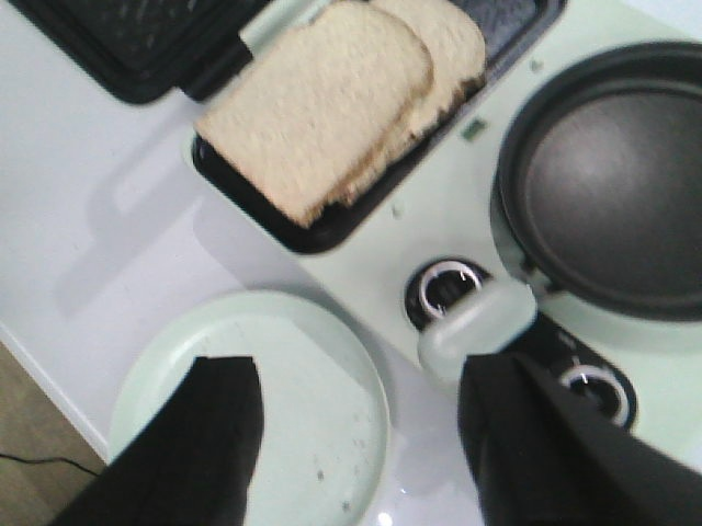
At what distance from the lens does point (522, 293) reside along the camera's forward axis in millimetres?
264

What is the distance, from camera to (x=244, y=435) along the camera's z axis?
0.094 meters

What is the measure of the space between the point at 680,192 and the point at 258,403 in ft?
0.938

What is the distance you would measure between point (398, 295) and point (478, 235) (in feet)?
0.189

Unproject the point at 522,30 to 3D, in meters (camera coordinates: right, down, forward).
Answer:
(0.111, -0.140, 0.346)

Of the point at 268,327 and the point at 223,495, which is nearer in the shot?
the point at 223,495

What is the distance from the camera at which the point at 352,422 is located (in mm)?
341

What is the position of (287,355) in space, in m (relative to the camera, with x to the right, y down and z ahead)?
(-0.040, 0.071, 0.364)

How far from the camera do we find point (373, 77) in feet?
1.074

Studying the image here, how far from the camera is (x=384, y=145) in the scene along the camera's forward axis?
1.034 ft

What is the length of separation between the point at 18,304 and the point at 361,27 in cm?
33.3

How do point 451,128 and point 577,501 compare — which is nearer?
point 577,501

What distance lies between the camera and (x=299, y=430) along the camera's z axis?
0.347m

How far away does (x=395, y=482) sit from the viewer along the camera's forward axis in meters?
0.329

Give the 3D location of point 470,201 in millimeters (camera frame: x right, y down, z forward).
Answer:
(72, -29, 317)

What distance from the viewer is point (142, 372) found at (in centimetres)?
37.3

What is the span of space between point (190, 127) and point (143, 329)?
0.548ft

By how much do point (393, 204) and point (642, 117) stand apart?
152 millimetres

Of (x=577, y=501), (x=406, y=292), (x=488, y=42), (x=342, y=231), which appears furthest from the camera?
(x=488, y=42)

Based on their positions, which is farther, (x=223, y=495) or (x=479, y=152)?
(x=479, y=152)

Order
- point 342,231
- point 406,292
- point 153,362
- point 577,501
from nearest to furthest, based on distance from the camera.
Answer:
1. point 577,501
2. point 406,292
3. point 342,231
4. point 153,362

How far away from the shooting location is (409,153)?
33.4 cm

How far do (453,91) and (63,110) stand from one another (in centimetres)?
34.7
